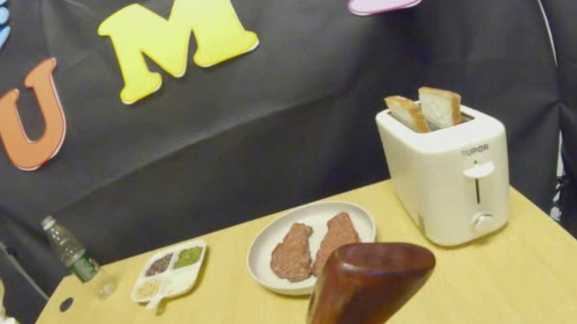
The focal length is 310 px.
Operator: Camera-to-pixel (210, 89) range? Tell me briefly.
Robot: 65.9 cm from the camera.
Operator: How far does the camera sit from pixel (271, 81)? Tell me briefly.
Robot: Maybe 65.1 cm.
Operator: Is pixel (273, 248) less than 30 cm from the camera? Yes or no?
Robot: no
Operator: Find the real distance, not the image one, between pixel (271, 81) and pixel (293, 187). Tell me briefly.
Robot: About 28.0 cm apart.
Operator: what is distance of pixel (261, 117) to the camera
Tell me briefly.
Robot: Maybe 67.1 cm.
Operator: If you measured straight from pixel (210, 89) to pixel (261, 117) with a ruler, what would you get? Tell me briefly.
Robot: Around 13.7 cm.
Operator: Could you work out the distance between pixel (208, 126) and pixel (273, 248)? Tell me briefly.
Robot: 36.1 cm or so.
Operator: Depth estimate for pixel (293, 187), please. Tell me briefly.
Robot: 71.2 cm or so.
